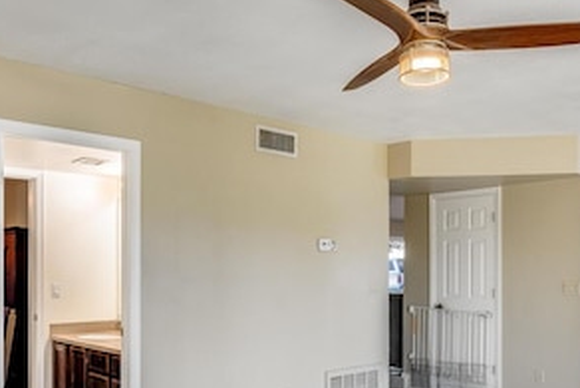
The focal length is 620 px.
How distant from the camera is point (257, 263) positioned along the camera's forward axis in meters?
4.70

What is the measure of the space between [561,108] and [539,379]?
265cm

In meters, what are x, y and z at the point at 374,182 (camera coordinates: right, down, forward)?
(0.79, -0.09, 5.66)

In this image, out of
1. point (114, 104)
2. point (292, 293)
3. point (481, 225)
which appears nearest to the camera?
point (114, 104)

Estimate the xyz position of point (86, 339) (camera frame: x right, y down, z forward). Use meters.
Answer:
(-1.62, 1.19, 5.02)

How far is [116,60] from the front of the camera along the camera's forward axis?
3.67 m

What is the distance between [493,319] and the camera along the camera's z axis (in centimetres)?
593

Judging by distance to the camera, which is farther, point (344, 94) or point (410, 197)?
point (410, 197)

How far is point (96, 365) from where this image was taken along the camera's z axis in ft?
15.3

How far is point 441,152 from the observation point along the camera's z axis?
552 cm

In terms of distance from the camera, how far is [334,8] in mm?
2815

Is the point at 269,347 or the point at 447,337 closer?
the point at 269,347

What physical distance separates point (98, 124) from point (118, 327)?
7.96 ft

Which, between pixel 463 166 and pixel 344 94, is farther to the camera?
pixel 463 166

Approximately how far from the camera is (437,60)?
2223 millimetres

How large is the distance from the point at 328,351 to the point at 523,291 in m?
2.06

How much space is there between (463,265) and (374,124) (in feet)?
6.96

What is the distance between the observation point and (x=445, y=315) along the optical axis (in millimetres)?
6379

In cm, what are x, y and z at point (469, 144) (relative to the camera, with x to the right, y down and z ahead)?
(162, -43, 547)

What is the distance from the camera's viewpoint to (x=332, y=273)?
5.24 metres

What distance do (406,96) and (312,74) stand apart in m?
0.78

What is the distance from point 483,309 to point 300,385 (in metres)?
2.23

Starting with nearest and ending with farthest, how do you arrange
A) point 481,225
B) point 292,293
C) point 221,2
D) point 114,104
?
1. point 221,2
2. point 114,104
3. point 292,293
4. point 481,225
